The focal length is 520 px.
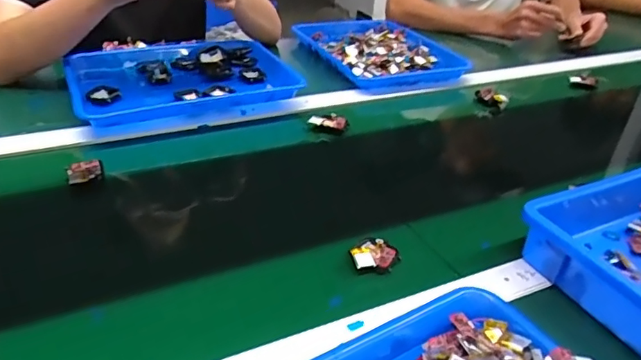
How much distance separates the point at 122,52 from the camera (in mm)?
855

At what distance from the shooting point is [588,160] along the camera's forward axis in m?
1.621

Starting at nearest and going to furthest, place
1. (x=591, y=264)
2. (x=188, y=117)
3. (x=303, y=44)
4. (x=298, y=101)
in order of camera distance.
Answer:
(x=591, y=264) < (x=188, y=117) < (x=298, y=101) < (x=303, y=44)

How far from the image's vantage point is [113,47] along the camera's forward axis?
89.7cm

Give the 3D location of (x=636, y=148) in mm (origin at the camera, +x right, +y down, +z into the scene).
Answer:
(784, -78, 1290)

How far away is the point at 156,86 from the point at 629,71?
1.128 meters

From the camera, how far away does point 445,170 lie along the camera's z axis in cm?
145.3

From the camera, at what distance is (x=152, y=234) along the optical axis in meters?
1.144

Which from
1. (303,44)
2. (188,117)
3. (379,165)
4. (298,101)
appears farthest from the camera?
(379,165)

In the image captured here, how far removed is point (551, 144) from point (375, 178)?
577 mm

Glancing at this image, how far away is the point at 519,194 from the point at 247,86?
31.56 inches

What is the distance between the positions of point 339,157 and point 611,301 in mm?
1255

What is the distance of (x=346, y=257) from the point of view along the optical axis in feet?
1.674

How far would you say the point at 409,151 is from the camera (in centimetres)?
151.2

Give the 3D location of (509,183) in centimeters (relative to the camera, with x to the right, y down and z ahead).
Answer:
(47.2, 0.8, 129.4)

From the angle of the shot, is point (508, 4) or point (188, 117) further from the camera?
point (508, 4)

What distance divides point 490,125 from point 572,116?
0.479m

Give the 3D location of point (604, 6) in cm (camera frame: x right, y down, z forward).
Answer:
(78.2, -47.8, 143.3)

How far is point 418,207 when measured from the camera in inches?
60.57

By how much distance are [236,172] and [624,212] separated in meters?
0.599

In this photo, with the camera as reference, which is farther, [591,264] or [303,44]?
[303,44]

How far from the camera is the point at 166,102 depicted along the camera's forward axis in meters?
0.743

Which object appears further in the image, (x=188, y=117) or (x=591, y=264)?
(x=188, y=117)
